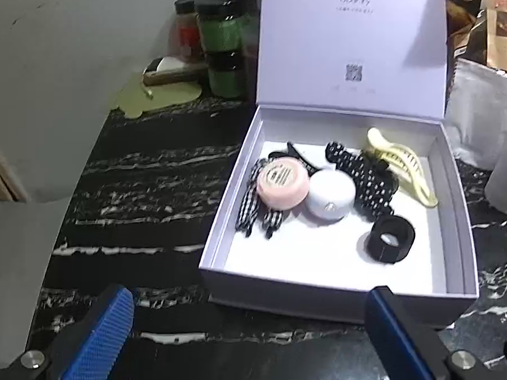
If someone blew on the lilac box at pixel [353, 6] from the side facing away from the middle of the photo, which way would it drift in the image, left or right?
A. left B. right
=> A. left
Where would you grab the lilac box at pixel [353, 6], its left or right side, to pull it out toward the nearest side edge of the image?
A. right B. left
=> A. right
